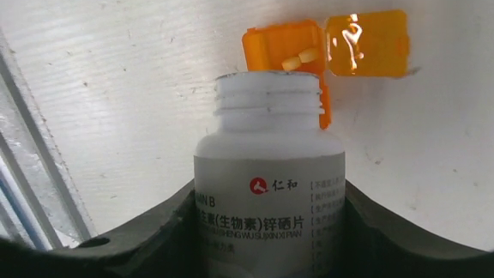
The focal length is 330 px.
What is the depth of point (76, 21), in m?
0.191
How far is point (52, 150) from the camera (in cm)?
23.1
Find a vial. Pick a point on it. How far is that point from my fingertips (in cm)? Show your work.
Where the fingertips would meet: at (272, 180), depth ≈ 14.9 cm
Vial: at (269, 172), depth ≈ 9.2 cm
Forward = object depth − fingertip depth = 9.2 − 14.9 = -5.7 cm
Right of the fingertips ≈ 0.0 cm
Down from the fingertips ≈ -0.9 cm
Straight-line distance = √(forward² + right² + down²) = √((-5.7)² + 0.0² + (-0.9)²) = 5.8 cm
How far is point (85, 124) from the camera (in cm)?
21.9
